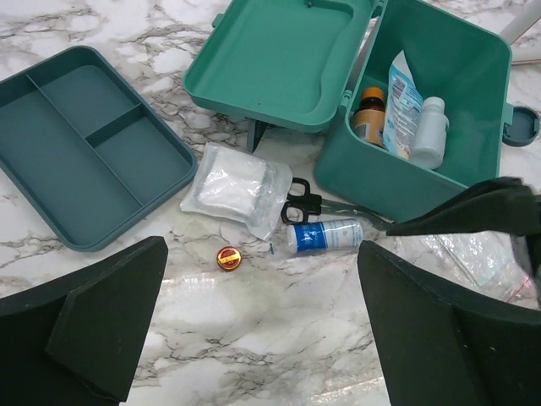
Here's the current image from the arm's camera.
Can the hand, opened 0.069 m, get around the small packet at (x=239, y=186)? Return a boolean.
False
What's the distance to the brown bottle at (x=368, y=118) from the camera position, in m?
0.388
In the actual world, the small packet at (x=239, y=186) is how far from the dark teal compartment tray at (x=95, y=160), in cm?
16.6
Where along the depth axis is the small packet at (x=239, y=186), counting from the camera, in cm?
36.9
